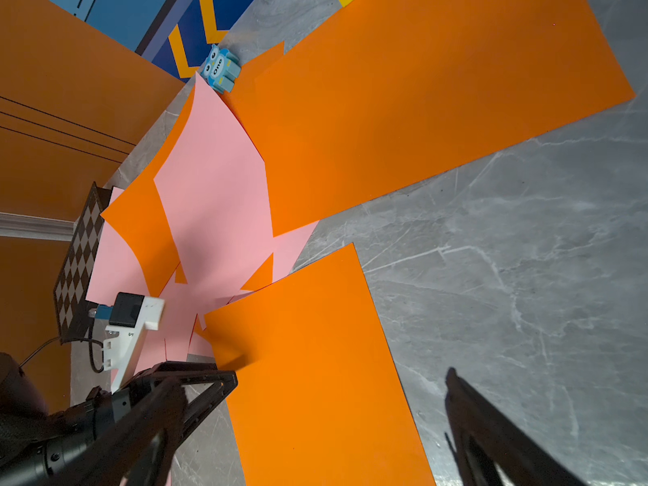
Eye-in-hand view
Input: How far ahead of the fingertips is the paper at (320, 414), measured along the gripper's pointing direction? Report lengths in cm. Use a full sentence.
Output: The fingertips would draw even with the paper at (320, 414) after a forward move of 10.3 centimeters.
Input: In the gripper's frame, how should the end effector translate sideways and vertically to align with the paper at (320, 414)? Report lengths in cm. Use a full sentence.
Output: The alignment correction needed for the paper at (320, 414) in the gripper's own frame is 0.5 centimeters to the right and 17.4 centimeters down.
